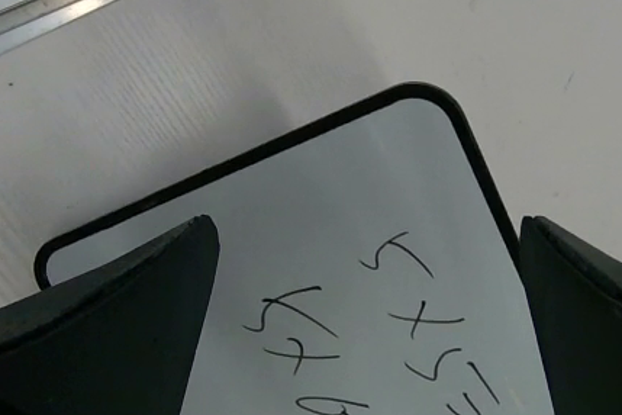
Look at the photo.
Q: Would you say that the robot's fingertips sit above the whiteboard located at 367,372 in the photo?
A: Yes.
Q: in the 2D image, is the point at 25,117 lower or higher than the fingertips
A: The point at 25,117 is higher in the 2D image.
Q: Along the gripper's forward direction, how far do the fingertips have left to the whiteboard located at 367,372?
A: It's 1.0 centimeters.
